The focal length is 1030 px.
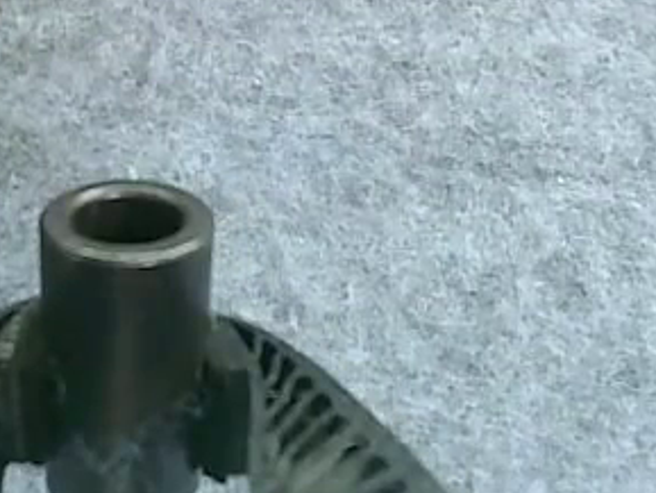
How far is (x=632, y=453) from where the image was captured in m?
0.19

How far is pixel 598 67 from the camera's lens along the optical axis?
228 millimetres

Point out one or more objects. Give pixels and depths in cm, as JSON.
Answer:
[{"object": "black sleeve", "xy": [123, 287], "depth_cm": 10.2}]

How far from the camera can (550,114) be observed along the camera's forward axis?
219 millimetres

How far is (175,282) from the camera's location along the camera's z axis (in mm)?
104

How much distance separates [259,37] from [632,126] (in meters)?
0.08

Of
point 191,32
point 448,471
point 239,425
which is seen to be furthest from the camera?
point 191,32

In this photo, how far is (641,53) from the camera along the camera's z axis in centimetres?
23.2

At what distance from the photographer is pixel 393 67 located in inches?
8.49

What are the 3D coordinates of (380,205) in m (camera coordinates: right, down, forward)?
(0.010, -0.008, 0.201)

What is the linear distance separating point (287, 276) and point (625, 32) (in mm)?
100

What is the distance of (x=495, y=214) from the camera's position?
0.676 feet

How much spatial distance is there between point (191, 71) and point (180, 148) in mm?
18

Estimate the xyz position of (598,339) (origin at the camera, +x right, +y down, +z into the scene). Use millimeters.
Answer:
(49, 17, 200)

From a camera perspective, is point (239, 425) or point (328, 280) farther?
point (328, 280)

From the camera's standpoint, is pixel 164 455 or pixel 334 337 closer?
pixel 164 455

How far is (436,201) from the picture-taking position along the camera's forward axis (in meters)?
0.20

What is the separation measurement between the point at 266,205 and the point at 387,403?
0.04 meters
